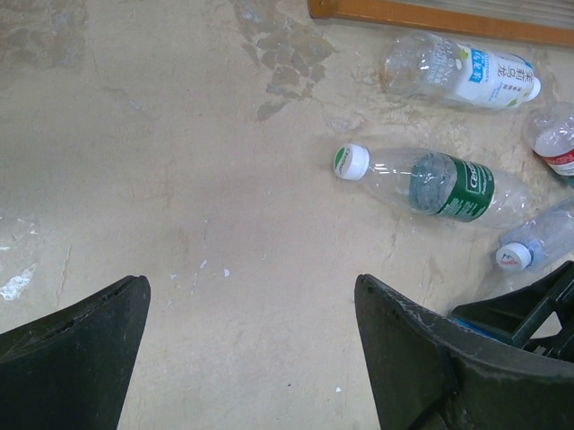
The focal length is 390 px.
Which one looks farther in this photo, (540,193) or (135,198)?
(540,193)

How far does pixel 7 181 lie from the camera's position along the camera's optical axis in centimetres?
26.2

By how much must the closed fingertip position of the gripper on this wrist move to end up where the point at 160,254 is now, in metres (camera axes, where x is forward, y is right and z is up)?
(0.160, -0.088, -0.007)

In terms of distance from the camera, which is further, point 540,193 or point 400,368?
point 540,193

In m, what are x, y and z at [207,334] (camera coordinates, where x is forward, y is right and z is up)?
(0.322, -0.067, -0.101)

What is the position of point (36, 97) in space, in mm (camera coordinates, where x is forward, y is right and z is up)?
(273, -184, 86)

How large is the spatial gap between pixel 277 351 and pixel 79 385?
27.7 cm

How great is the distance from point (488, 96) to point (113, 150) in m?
0.379

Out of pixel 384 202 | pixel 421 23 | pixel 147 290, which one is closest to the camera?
pixel 147 290

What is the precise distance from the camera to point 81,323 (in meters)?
0.092

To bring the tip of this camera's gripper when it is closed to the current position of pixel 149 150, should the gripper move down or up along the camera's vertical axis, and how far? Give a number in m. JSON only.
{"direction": "up", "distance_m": 0.077}

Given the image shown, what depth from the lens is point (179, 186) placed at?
12.50 inches

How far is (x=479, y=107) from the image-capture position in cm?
44.7

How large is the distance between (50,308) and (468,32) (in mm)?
509

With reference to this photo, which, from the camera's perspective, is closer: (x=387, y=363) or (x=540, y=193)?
(x=387, y=363)

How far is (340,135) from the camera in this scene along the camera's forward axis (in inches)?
15.44

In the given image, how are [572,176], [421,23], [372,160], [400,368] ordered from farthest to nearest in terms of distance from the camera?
[572,176]
[421,23]
[372,160]
[400,368]

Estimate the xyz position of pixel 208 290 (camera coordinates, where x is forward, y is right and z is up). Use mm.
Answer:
(324, -67, -64)

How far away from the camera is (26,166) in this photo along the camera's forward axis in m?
0.268

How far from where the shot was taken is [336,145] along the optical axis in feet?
1.280

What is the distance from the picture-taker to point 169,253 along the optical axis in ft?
1.020

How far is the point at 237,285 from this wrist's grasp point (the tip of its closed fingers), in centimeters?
19.4

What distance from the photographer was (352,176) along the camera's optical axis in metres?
0.349

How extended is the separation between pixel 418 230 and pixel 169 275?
272mm

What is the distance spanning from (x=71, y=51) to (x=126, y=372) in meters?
0.265

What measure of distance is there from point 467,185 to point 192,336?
29.2cm

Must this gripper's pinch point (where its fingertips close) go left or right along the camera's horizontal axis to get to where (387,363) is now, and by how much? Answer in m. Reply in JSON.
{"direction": "right", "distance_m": 0.042}
